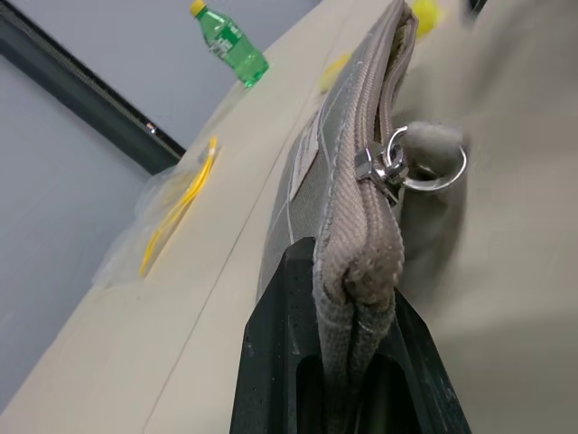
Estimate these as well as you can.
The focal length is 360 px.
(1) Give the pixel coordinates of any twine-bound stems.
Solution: The camera can't see the twine-bound stems from here.
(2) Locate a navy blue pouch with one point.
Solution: This photo doesn't show any navy blue pouch.
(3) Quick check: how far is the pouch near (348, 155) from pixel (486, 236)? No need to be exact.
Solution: 8 centimeters.
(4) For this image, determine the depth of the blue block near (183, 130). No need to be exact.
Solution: There isn't a blue block in this view.
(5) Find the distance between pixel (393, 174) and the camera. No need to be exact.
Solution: 7 centimeters.
